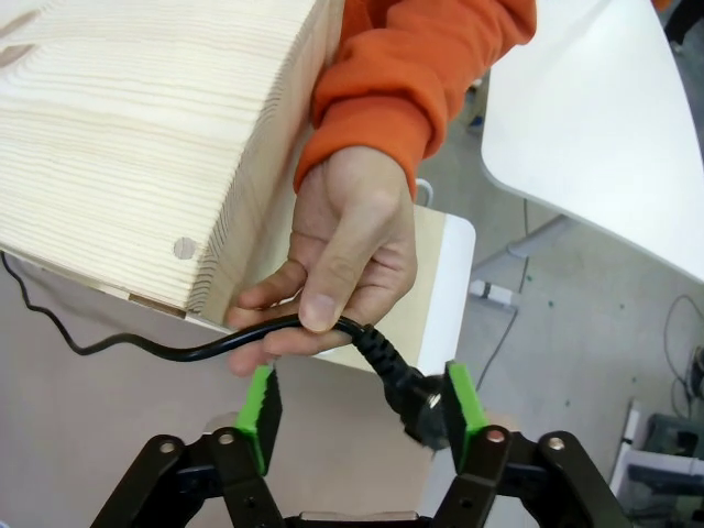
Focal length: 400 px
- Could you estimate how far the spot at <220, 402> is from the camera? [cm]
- 42.3 cm
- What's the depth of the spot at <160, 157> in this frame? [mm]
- 133 mm
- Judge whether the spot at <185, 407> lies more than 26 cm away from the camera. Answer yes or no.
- Yes
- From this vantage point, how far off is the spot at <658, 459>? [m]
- 1.138 m
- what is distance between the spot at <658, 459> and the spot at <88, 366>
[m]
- 1.812 m
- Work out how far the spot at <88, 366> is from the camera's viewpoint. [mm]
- 405 mm
